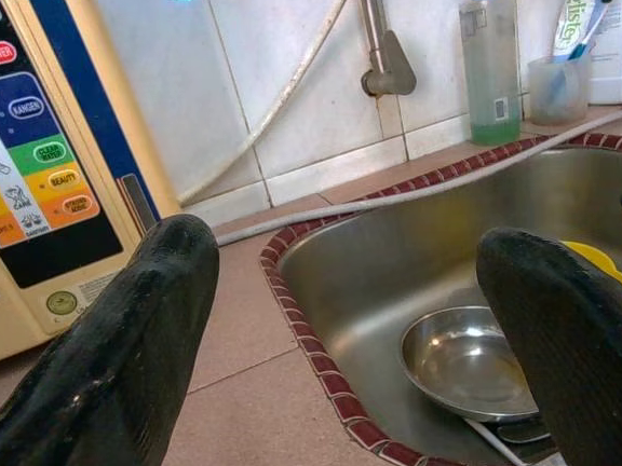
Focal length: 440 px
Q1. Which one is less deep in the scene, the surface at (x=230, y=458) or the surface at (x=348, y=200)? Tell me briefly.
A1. Going with the surface at (x=230, y=458).

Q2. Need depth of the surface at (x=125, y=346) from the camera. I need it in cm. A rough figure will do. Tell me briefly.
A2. It's 6 centimeters away.

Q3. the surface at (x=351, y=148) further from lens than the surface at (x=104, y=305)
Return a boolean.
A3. true

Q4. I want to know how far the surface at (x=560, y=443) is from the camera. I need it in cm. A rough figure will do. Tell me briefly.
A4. That's 7 centimeters.

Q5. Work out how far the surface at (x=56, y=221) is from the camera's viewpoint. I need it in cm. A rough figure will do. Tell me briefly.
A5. The camera is 30 centimeters from the surface at (x=56, y=221).

